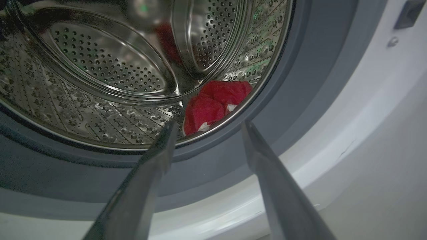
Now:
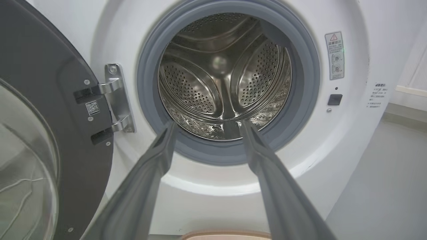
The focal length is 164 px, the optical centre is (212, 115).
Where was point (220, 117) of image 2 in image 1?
[175, 92]
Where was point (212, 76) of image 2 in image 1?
[141, 32]
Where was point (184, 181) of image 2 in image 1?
out of view
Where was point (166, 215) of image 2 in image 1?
out of view
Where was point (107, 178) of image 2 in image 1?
out of view
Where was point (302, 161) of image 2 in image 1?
[329, 147]
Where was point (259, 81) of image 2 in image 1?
[216, 26]
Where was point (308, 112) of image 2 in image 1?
[358, 55]
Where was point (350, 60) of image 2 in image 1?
out of view
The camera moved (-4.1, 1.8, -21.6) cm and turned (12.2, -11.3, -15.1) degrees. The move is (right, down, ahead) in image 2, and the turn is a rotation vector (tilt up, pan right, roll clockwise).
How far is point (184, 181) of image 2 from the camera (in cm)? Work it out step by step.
Same point in image 1: out of view, so can't triangulate
Depth ~ 41.2 cm
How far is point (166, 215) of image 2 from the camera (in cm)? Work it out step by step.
Same point in image 1: out of view, so can't triangulate
Depth ~ 46.0 cm
